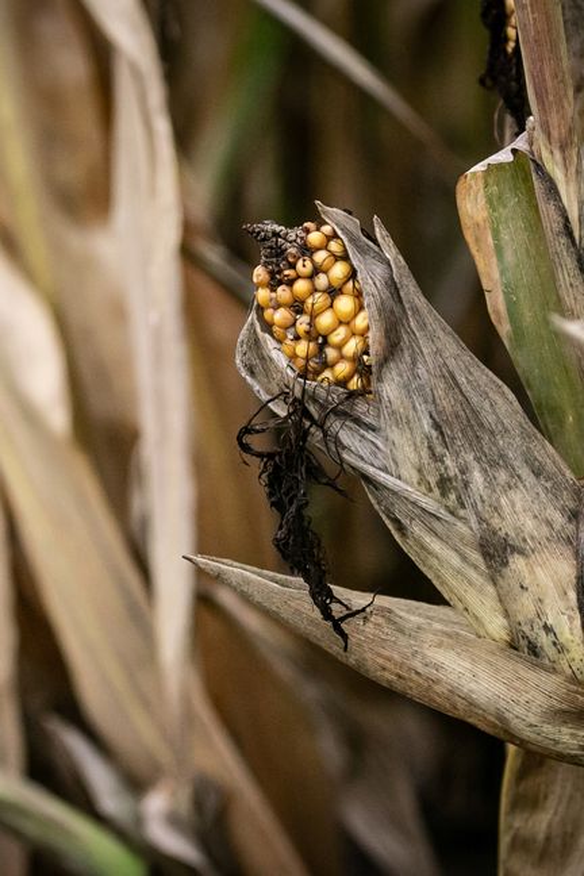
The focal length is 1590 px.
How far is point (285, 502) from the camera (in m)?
0.598
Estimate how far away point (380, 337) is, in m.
0.557
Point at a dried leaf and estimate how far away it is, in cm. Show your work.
Position in the image: (383, 488)
Edge pixels: (245, 326), (507, 640)
Apparent size = sqrt((507 - 245)^2 + (640 - 326)^2) = 409 px
Actual size ≈ 15.0 cm
Depth = focal length * actual size / apparent size = 1590 * 15.0 / 409 = 58.3 cm
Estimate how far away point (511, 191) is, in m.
0.572
